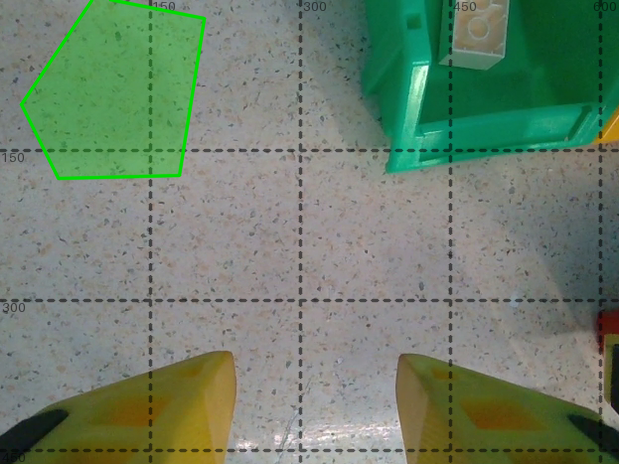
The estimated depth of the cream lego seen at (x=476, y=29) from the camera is 0.218 m.
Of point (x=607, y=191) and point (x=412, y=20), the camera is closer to point (x=412, y=20).
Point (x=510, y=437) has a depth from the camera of 0.057 m.
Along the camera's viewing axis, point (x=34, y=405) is 0.219 m out.
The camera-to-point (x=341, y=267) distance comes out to 0.237 m.
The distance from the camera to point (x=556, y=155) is 0.250 m.
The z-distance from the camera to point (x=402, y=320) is 0.241 m.
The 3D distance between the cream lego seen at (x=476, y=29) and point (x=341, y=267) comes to 0.158 m.
